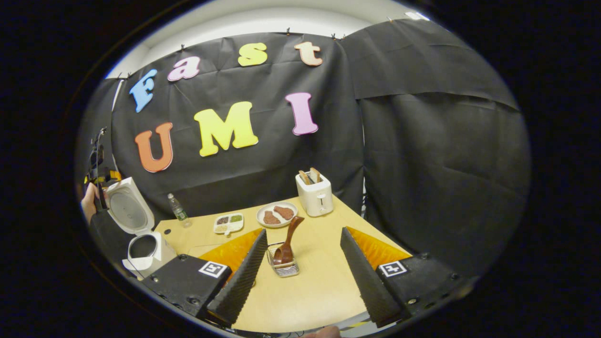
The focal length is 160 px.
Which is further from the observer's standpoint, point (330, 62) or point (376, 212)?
point (376, 212)

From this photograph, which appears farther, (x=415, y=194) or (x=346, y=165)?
(x=346, y=165)

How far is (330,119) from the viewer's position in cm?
99.8

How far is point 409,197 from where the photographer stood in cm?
77.5

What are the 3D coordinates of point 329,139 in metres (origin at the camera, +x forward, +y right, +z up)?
(1.020, 0.197, 0.230)

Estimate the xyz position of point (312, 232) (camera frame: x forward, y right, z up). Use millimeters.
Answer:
(566, 47, -289)

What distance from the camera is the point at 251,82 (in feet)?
2.585

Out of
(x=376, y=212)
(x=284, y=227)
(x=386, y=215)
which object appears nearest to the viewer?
(x=284, y=227)

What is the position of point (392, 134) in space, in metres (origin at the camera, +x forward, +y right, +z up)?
(0.819, 0.581, 0.250)

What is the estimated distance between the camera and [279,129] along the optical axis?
0.888 metres

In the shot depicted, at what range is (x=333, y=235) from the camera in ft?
1.744

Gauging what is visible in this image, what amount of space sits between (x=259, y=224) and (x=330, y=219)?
326mm

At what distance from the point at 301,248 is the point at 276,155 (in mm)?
603

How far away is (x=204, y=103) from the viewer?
70.6cm

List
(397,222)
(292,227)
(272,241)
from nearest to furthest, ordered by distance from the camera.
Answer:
(292,227)
(272,241)
(397,222)

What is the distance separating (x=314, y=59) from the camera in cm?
87.4

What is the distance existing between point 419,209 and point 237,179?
3.738 feet

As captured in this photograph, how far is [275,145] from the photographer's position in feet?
2.921

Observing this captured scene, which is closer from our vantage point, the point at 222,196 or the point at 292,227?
the point at 292,227

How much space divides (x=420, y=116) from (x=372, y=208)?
0.919m

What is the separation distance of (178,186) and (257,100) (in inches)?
30.44

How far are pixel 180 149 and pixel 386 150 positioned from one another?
1297 mm

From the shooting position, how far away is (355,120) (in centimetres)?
103.1
